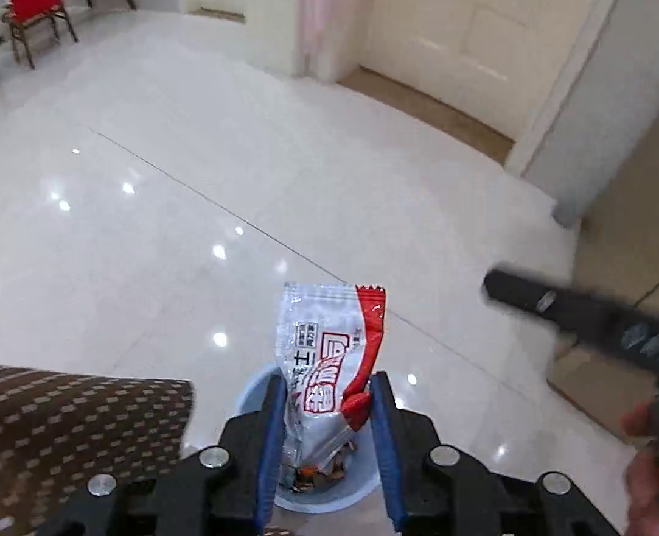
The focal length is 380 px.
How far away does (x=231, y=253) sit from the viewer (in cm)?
98.0

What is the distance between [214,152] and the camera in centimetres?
119.5

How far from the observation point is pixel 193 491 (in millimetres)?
64

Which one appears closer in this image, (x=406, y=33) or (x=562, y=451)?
(x=562, y=451)

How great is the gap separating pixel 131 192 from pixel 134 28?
172.4 cm

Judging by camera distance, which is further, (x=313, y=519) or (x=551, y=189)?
(x=551, y=189)

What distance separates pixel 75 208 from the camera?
40.00 inches

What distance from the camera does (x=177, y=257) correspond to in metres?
0.96

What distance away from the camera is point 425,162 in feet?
4.20

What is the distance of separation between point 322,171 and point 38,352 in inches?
39.90

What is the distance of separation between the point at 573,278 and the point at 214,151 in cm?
129.7

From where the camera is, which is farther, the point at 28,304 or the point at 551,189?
the point at 551,189

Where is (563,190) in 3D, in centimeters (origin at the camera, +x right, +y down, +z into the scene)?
(94.2, -32.4, 128.3)

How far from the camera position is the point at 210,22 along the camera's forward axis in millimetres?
1905

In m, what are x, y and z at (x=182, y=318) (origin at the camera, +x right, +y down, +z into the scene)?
(-0.360, 0.120, 0.866)

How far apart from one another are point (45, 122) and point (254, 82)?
1.01 metres

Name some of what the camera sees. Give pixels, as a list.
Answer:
- light blue bin (335, 503)

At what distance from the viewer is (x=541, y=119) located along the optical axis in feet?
3.76
